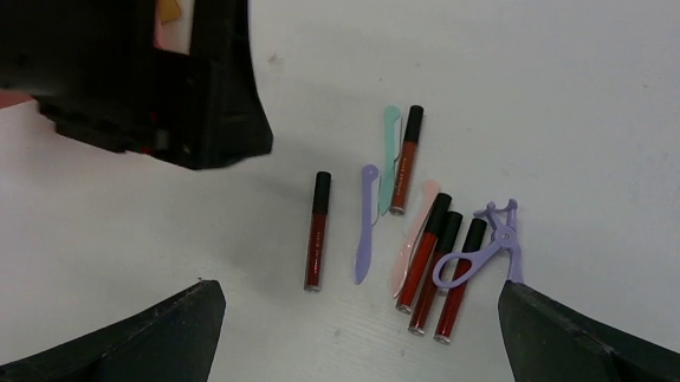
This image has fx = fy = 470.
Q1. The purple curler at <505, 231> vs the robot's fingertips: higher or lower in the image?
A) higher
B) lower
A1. A

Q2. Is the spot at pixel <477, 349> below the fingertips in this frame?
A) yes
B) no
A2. A

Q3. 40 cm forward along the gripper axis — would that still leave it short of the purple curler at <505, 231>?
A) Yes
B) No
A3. B

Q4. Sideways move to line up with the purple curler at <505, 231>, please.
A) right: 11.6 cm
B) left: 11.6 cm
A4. A

